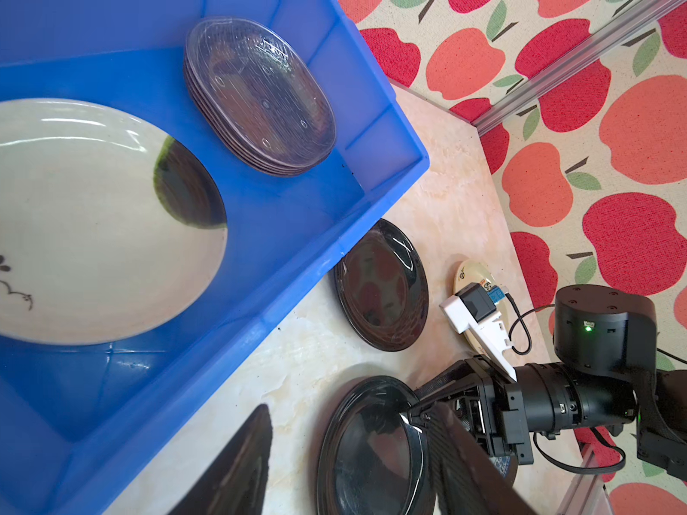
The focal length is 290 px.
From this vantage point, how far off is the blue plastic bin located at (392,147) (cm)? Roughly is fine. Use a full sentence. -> From where the picture was taken, the blue plastic bin located at (392,147) is about 32 centimeters away.
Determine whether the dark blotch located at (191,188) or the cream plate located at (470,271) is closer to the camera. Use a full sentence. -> Between the dark blotch located at (191,188) and the cream plate located at (470,271), the one more in the foreground is the dark blotch.
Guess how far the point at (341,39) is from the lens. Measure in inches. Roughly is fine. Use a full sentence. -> From the viewpoint of this photo, the point at (341,39) is 12 inches away.
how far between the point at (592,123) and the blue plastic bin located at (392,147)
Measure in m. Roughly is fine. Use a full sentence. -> The point at (592,123) and the blue plastic bin located at (392,147) sit about 0.55 meters from each other.
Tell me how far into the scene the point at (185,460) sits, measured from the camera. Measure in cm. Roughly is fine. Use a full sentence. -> From where the picture was taken, the point at (185,460) is about 20 centimeters away.
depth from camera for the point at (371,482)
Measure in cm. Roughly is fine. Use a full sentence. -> The camera is separated from the point at (371,482) by 27 centimeters.
